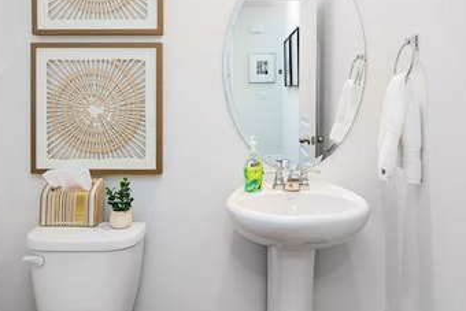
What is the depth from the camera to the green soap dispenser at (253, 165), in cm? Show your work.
Edges: (253, 137), (253, 192)
Real size across the view ~ 21.3 cm
Size in the image = 192 - 137 = 55 px
Focal length ~ 500 px
Depth = focal length * real size / size in the image = 500 * 21.3 / 55 = 193.6 cm
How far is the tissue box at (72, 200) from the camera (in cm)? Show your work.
Edges: (39, 202), (105, 202)
Real size across the view ~ 25.0 cm
Size in the image = 105 - 39 = 66 px
Depth = focal length * real size / size in the image = 500 * 25.0 / 66 = 189.4 cm
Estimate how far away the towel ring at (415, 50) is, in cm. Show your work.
Edges: (419, 37), (405, 77)
Real size across the view ~ 14.3 cm
Size in the image = sqrt((419 - 405)**2 + (77 - 37)**2) = 42 px
Depth = focal length * real size / size in the image = 500 * 14.3 / 42 = 170.2 cm
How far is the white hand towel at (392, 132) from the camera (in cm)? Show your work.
Edges: (398, 73), (383, 180)
Real size across the view ~ 34.8 cm
Size in the image = sqrt((398 - 383)**2 + (180 - 73)**2) = 108 px
Depth = focal length * real size / size in the image = 500 * 34.8 / 108 = 161.1 cm
